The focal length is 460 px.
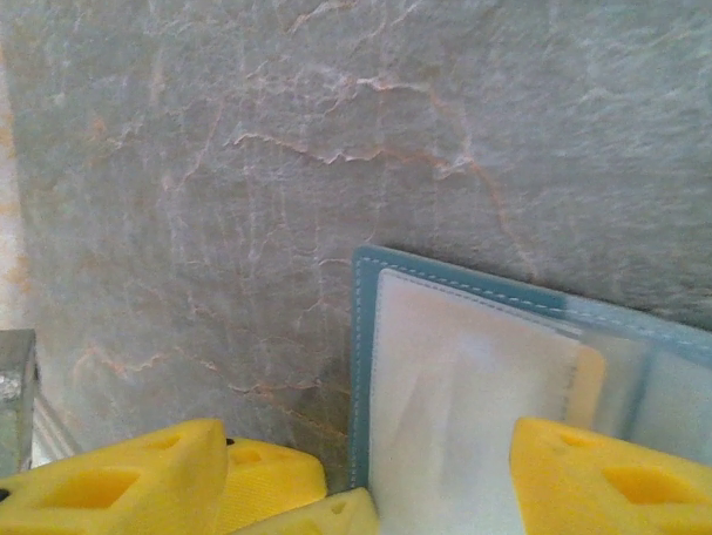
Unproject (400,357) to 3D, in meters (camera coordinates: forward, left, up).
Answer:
(0.126, -0.012, -0.025)

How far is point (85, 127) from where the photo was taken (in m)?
0.27

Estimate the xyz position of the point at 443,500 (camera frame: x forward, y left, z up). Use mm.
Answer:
(123, -24, -63)

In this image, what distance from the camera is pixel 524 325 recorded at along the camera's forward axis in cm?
10.0

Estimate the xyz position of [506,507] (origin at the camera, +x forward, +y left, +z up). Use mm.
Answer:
(110, -36, -58)

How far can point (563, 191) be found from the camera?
9.7 cm

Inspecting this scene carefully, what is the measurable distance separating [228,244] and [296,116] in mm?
64

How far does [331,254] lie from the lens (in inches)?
5.83

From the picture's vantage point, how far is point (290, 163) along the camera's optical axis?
15.4 cm

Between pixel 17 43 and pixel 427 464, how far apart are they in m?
0.39

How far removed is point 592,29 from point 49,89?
328 millimetres

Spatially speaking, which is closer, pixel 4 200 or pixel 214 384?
pixel 214 384

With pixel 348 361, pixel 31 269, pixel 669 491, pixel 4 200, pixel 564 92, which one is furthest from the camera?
pixel 4 200

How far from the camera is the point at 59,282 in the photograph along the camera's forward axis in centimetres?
35.2

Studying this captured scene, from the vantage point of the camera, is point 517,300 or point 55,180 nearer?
point 517,300

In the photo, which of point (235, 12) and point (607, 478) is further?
point (235, 12)

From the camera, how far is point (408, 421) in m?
0.13

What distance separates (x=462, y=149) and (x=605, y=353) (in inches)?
2.21

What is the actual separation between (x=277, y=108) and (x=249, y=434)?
137mm

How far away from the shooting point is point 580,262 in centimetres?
9.7

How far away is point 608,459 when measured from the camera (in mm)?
70

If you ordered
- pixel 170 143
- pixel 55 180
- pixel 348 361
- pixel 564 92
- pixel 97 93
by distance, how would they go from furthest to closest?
1. pixel 55 180
2. pixel 97 93
3. pixel 170 143
4. pixel 348 361
5. pixel 564 92

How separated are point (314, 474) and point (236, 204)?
4.14 inches
